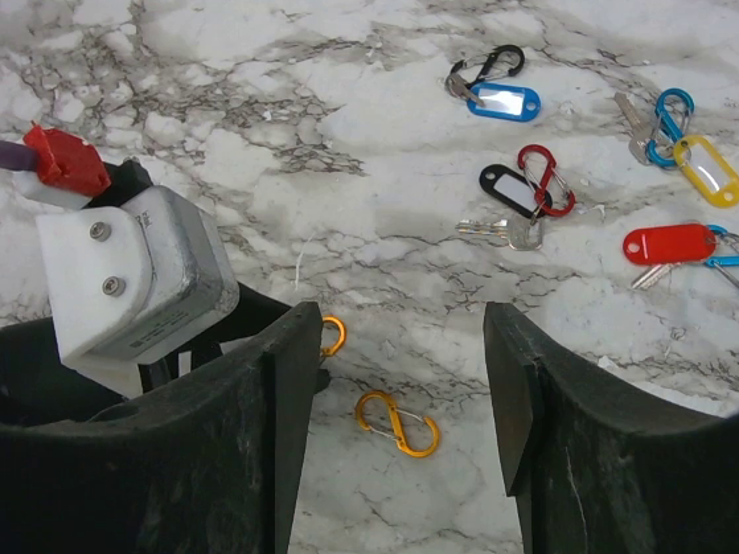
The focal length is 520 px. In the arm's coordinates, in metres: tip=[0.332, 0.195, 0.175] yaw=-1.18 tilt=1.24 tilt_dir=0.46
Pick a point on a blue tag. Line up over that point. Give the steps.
Blue tag: pixel (506, 101)
Going straight down, the gripper lands at: (461, 374)
Gap right in the image ~ 0.036 m
Gap up in the image ~ 0.172 m
Image right, in the arm's axes = (cos(yaw), sin(yaw)) = (cos(-1.18), sin(-1.18)) = (0.381, -0.925)
Image up, in the arm's axes = (-sin(yaw), cos(yaw)) = (0.925, 0.381)
Move = gap right * image right + gap up * image up = 0.036 * (0.381, -0.925) + 0.172 * (0.925, 0.381) = (0.173, 0.032) m
Goal = tip + move = (0.332, 0.195) + (0.173, 0.032) = (0.505, 0.227) m
Length of the move = sqrt(0.173**2 + 0.032**2) = 0.176 m
Already lined up (within 0.02 m)? 0.176 >= 0.02, so no
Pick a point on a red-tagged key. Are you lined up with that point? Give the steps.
Red-tagged key: pixel (682, 242)
Going straight down, the gripper lands at: (461, 374)
Gap right in the image ~ 0.127 m
Gap up in the image ~ 0.068 m
Image right, in the arm's axes = (cos(yaw), sin(yaw)) = (cos(-1.18), sin(-1.18)) = (0.381, -0.925)
Image up, in the arm's axes = (-sin(yaw), cos(yaw)) = (0.925, 0.381)
Move = gap right * image right + gap up * image up = 0.127 * (0.381, -0.925) + 0.068 * (0.925, 0.381) = (0.111, -0.092) m
Goal = tip + move = (0.332, 0.195) + (0.111, -0.092) = (0.443, 0.103) m
Length of the move = sqrt(0.111**2 + (-0.092)**2) = 0.144 m
Lined up (within 0.02 m)? 0.144 >= 0.02, so no
